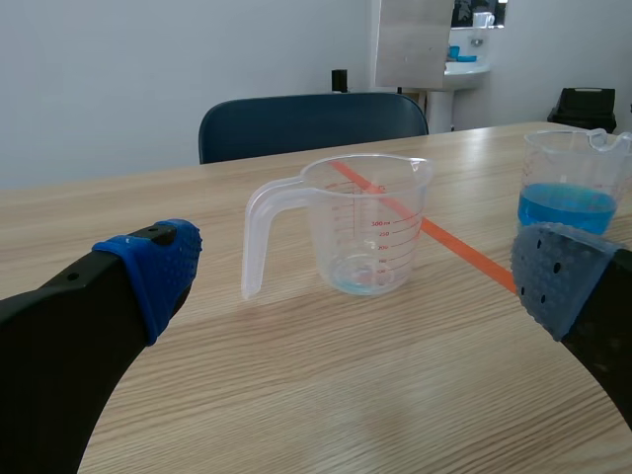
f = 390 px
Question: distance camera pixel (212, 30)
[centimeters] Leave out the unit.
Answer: 155.9

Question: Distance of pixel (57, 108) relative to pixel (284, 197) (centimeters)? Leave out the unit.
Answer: 144.6

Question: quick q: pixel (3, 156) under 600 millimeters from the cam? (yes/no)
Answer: no

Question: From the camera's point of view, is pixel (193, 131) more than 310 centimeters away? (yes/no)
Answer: no

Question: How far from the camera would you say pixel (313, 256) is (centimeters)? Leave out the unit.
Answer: 34.5

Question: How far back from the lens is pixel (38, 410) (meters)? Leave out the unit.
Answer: 0.064

